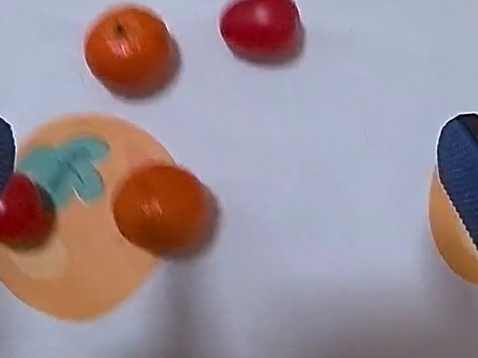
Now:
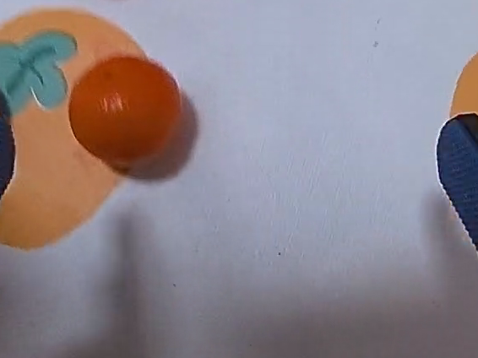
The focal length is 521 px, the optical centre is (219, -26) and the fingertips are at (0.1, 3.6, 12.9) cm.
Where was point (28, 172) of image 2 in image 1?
[77, 256]
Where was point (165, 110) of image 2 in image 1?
[196, 209]
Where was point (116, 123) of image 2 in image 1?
[155, 222]
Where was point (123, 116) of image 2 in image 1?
[160, 216]
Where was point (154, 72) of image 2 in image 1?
[183, 177]
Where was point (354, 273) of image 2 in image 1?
[359, 316]
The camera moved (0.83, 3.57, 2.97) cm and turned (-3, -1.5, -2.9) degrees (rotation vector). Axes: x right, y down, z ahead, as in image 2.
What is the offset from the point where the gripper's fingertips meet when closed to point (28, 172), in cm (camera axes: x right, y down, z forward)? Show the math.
Match in image 1: (77, 256)
Lens distortion: too large to triangulate
Estimated depth: about 17.0 cm
Right of the camera: about -6.9 cm
Down from the camera: about 7.2 cm
From the fingertips = (right, down, depth) - fingertips = (-6.9, 7.2, 17.0) - (0.1, 3.6, 12.9) = (-7.0, 3.6, 4.1) cm
Between the fingers? no
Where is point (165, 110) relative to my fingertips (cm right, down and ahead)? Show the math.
Match in image 1: (196, 209)
Lens distortion: too large to triangulate
Estimated depth: about 15.4 cm
Right of the camera = (x - centre x) * depth / focal length = (165 - 219) * 15.4 / 521 = -1.6 cm
Down from the camera = (y - centre y) * depth / focal length = (110 - (-26)) * 15.4 / 521 = 4.0 cm
From the fingertips = (right, down, depth) - fingertips = (-1.6, 4.0, 15.4) - (0.1, 3.6, 12.9) = (-1.7, 0.4, 2.5) cm
Between the fingers? no
